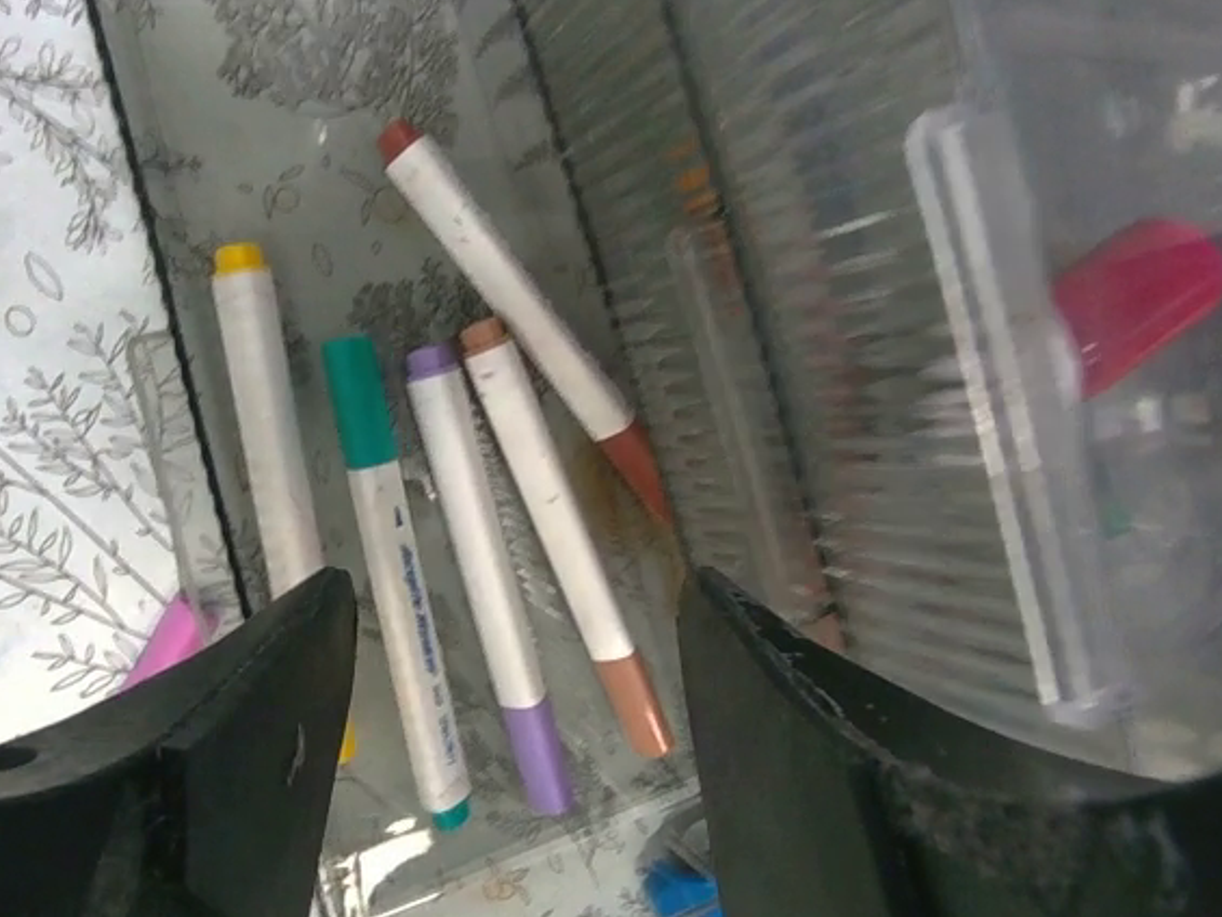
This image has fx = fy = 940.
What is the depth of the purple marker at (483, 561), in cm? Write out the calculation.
True size ≈ 12.3 cm
Edges: (425, 348), (553, 815)
Size in the image = √((553 − 425)² + (815 − 348)²) = 484 px
Distance from the camera = focal length × true size / size in the image = 940 × 12.3 / 484 = 23.9 cm
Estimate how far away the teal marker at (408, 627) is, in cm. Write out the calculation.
True size ≈ 12.1 cm
Edges: (346, 338), (451, 826)
Size in the image = √((451 − 346)² + (826 − 338)²) = 499 px
Distance from the camera = focal length × true size / size in the image = 940 × 12.1 / 499 = 22.8 cm
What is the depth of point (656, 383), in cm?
18.4
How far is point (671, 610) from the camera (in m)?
0.263
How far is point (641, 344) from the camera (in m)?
0.184
